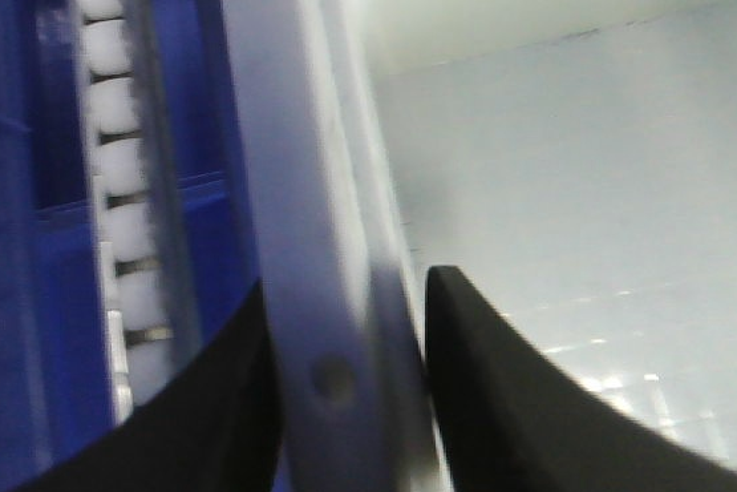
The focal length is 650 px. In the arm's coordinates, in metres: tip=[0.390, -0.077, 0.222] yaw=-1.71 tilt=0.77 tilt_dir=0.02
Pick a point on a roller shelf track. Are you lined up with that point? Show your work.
Roller shelf track: at (150, 326)
Where the gripper would land if it went straight down: (353, 316)
Offset right in the picture ≈ -0.123 m
Offset up in the picture ≈ 0.023 m
Picture right, in the arm's axes = (cos(yaw), sin(yaw)) = (cos(-1.71), sin(-1.71)) = (-0.139, -0.990)
Picture up, in the arm's axes = (-sin(yaw), cos(yaw)) = (0.990, -0.139)
Move = offset right · picture right + offset up · picture up = -0.123 · (-0.139, -0.990) + 0.023 · (0.990, -0.139) = (0.040, 0.119) m
Goal = tip + move = (0.390, -0.077) + (0.040, 0.119) = (0.430, 0.042) m
Length of the move = √(0.040² + 0.119²) = 0.126 m
Lined up (within 0.02 m)? 0.126 ≥ 0.02, so no
